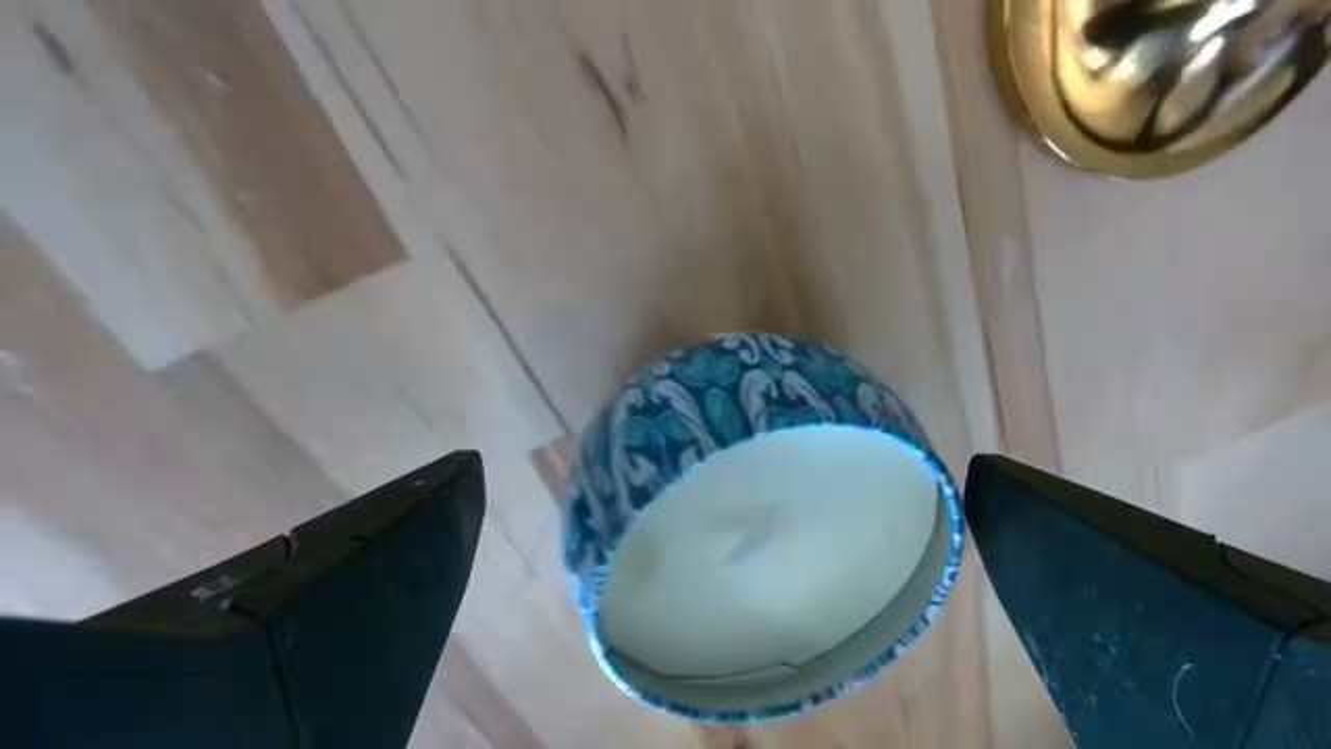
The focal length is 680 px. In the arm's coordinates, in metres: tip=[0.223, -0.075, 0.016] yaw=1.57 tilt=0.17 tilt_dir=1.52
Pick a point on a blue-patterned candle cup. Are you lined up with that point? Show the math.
Blue-patterned candle cup: at (764, 529)
Going straight down, the gripper lands at: (732, 498)
Error right in the picture ≈ 0.003 m
Error up in the picture ≈ 0.000 m
Picture right, in the arm's axes = (cos(yaw), sin(yaw)) = (cos(1.57), sin(1.57)) = (0.001, 1.000)
Picture up, in the arm's axes = (-sin(yaw), cos(yaw)) = (-1.000, 0.001)
Move = error right × picture right + error up × picture up = 0.003 × (0.001, 1.000) + 0.000 × (-1.000, 0.001) = (0.000, 0.003) m
Target = tip + move = (0.223, -0.075) + (0.000, 0.003) = (0.223, -0.072) m
Distance to move = √(0.000² + 0.003²) = 0.003 m
Lined up (within 0.02 m)? 0.003 < 0.02, so yes
